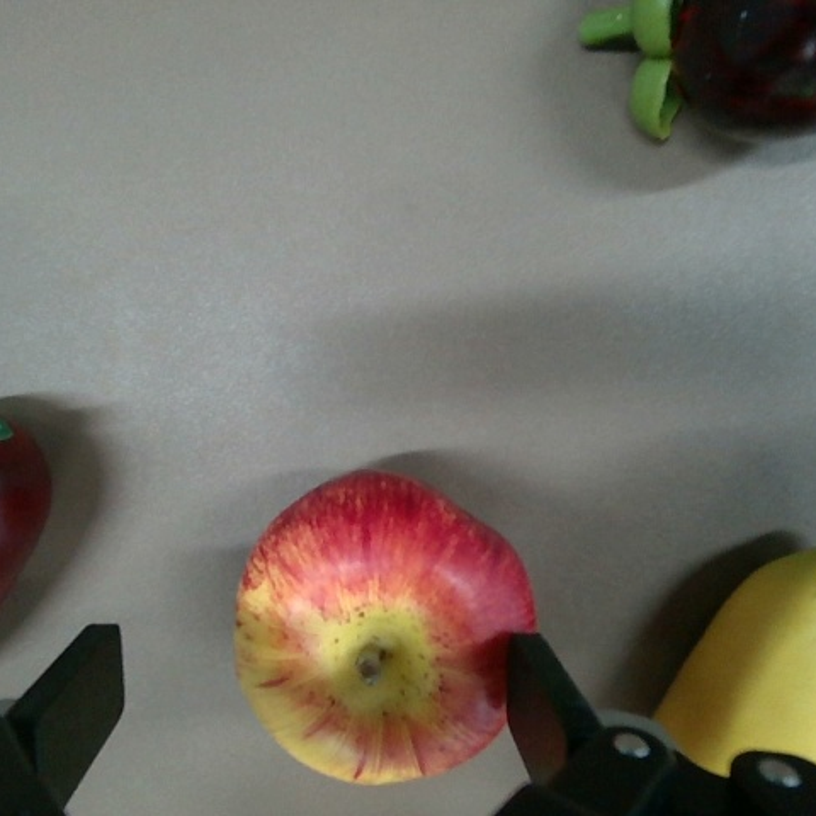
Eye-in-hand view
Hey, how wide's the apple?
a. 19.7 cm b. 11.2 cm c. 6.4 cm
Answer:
c. 6.4 cm
